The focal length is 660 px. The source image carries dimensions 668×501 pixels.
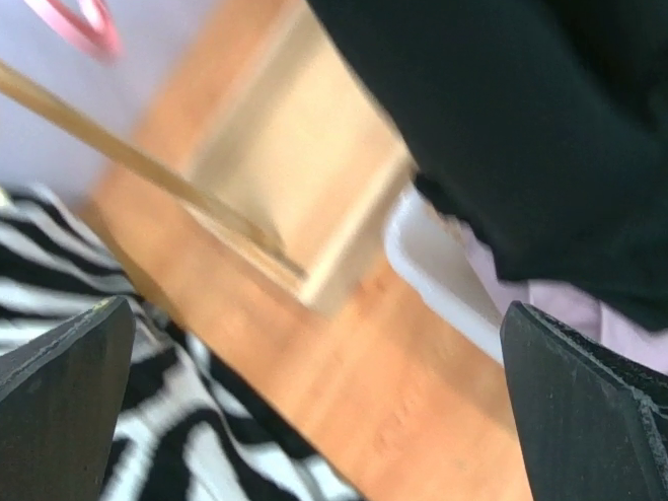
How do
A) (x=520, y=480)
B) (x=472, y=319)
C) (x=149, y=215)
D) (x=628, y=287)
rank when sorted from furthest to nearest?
1. (x=149, y=215)
2. (x=520, y=480)
3. (x=472, y=319)
4. (x=628, y=287)

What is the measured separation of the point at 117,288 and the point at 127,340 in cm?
56.9

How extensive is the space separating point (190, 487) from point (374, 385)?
0.181 metres

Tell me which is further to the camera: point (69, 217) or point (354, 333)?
point (69, 217)

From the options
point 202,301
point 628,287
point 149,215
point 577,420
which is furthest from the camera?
point 149,215

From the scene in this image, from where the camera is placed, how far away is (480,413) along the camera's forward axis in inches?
20.91

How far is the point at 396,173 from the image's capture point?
23.03 inches

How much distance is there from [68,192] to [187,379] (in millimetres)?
376

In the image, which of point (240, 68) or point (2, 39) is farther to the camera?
point (240, 68)

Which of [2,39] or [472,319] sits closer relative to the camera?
[472,319]

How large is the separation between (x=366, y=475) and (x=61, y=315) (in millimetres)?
305

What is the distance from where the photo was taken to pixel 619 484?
0.092 m

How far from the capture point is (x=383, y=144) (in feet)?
2.158

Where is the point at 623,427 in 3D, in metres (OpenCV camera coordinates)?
(0.040, 0.024, 0.091)

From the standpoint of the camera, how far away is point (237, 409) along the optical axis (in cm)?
61.9

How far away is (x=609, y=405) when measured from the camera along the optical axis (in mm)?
96

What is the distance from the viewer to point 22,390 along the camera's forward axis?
0.307 ft

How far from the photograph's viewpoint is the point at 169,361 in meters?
0.618

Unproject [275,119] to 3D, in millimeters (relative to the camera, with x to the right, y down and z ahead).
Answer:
(-67, -148, 741)

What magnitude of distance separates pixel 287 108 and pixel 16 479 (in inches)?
26.47

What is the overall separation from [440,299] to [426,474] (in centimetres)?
16.3

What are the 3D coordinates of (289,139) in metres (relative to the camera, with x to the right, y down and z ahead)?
(-0.049, -0.122, 0.720)

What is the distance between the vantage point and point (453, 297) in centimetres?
46.2
